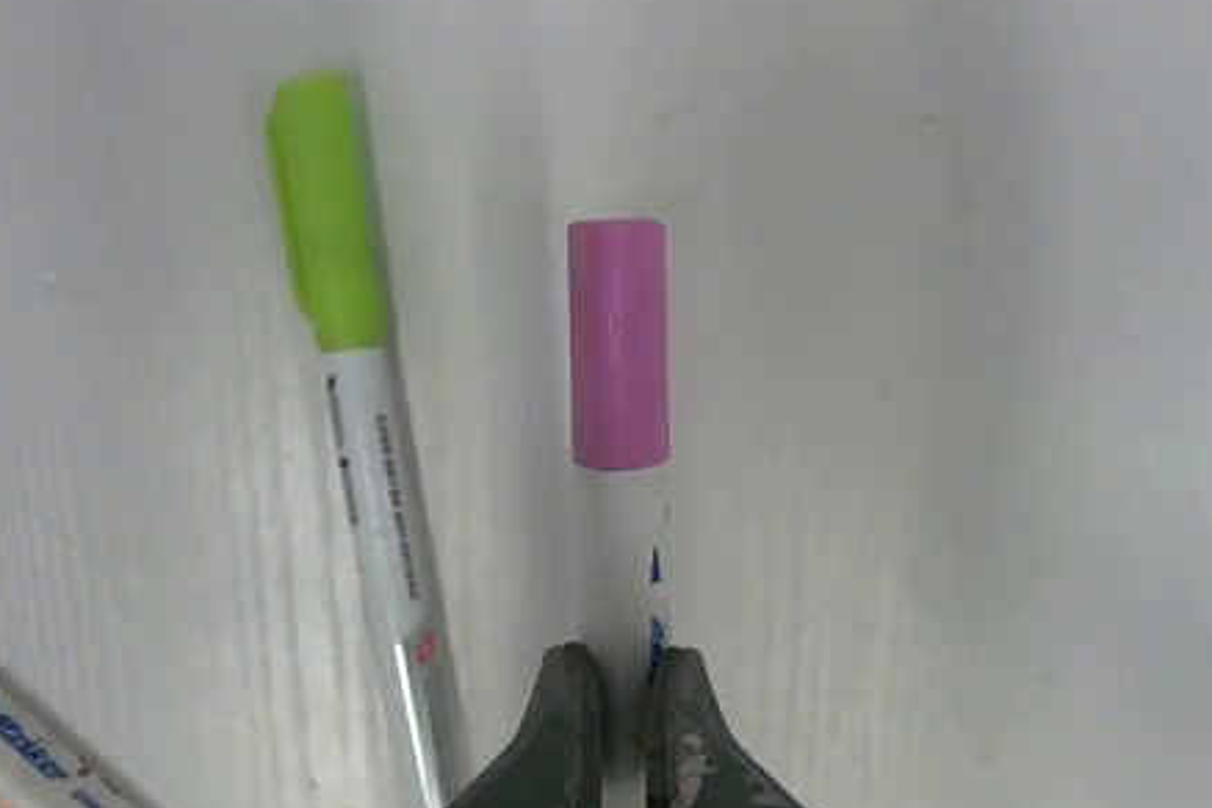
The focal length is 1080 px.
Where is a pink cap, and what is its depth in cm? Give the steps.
Pixel: (615, 258)
Edge pixels: (616, 219), (620, 468)
Apparent size = √((620 − 616)² + (468 − 219)²) = 249 px
Real size ≈ 3.0 cm
Distance from the camera = focal length × real size ÷ apparent size = 1080 × 3.0 ÷ 249 = 13.0 cm
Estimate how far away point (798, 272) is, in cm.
18.3
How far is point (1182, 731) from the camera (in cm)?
20.3
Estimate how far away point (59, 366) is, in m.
0.17
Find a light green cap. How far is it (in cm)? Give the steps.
Pixel: (314, 139)
Edge pixels: (305, 79), (346, 347)
Apparent size = √((346 − 305)² + (347 − 79)²) = 271 px
Real size ≈ 4.1 cm
Distance from the camera = focal length × real size ÷ apparent size = 1080 × 4.1 ÷ 271 = 16.3 cm
